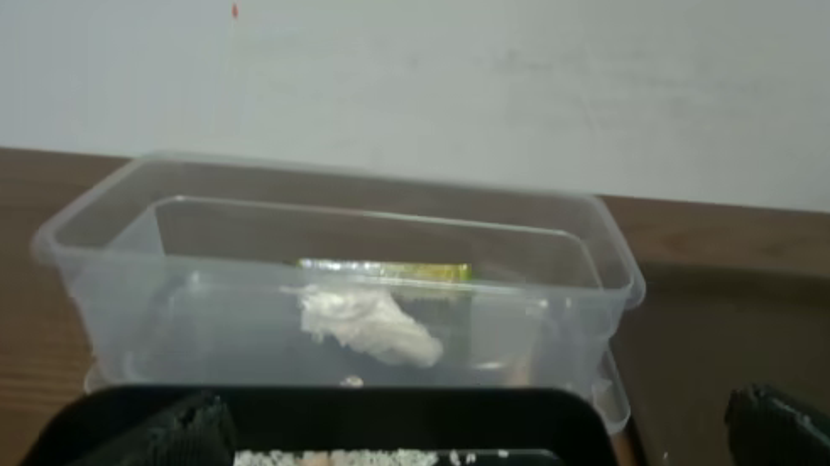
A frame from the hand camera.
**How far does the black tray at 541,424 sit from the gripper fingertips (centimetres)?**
Estimated at 23.1cm.

